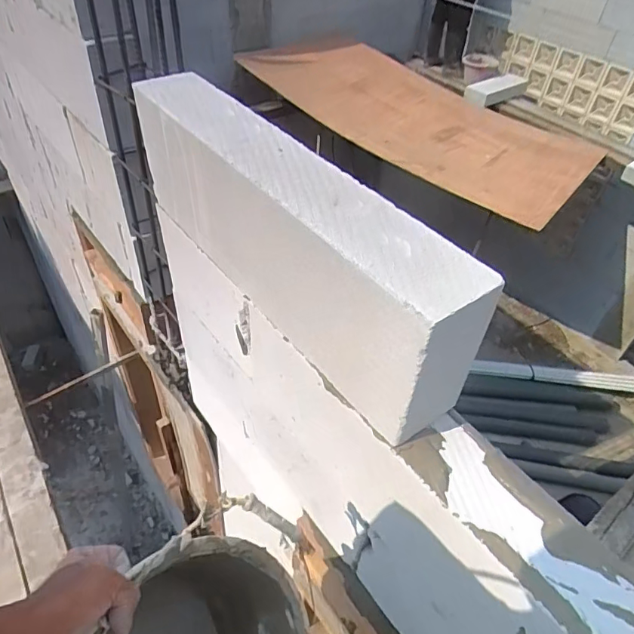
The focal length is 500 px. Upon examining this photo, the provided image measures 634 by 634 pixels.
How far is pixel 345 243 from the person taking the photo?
1.574 ft

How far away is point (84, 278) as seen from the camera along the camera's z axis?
6.876 feet

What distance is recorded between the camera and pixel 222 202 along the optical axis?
680 mm

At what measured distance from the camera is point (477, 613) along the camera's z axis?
71.7 centimetres

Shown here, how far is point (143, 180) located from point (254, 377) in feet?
1.478

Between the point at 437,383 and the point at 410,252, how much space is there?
0.481ft

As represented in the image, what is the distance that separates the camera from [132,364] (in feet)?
6.740

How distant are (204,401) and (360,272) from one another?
34.60 inches

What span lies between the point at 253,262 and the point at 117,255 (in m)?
0.835

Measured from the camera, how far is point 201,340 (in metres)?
1.085

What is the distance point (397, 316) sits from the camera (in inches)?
17.53

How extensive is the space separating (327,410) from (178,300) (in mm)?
440

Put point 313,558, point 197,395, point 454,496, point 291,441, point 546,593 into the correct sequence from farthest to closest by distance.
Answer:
point 197,395 → point 313,558 → point 291,441 → point 454,496 → point 546,593

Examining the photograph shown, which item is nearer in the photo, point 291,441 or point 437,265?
point 437,265

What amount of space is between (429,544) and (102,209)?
1.155 meters

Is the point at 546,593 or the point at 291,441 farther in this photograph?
the point at 291,441

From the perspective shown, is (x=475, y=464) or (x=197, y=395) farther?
(x=197, y=395)

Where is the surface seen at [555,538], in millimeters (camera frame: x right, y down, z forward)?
(235, 218, 490)

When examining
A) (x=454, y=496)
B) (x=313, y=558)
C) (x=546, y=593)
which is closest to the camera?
(x=546, y=593)

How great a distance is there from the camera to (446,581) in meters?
0.741

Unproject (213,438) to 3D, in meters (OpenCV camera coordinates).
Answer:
(-0.271, 0.319, 1.299)

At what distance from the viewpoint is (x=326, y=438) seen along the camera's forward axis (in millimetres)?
831

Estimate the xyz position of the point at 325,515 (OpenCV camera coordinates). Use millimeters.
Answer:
(16, 355, 890)
